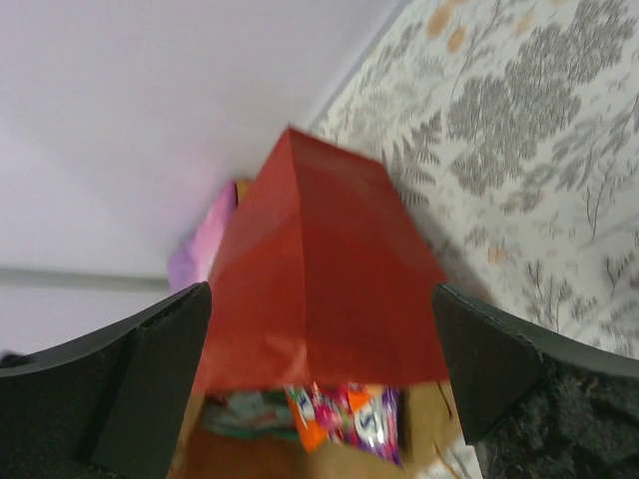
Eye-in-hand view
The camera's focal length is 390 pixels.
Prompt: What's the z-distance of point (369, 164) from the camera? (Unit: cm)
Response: 40.2 centimeters

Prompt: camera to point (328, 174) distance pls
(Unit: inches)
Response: 13.5 inches

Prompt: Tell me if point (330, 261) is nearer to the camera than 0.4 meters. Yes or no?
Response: Yes

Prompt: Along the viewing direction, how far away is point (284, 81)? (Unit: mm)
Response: 529 millimeters

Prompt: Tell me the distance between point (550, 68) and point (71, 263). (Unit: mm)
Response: 911 millimeters

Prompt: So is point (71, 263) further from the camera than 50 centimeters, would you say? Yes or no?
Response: Yes

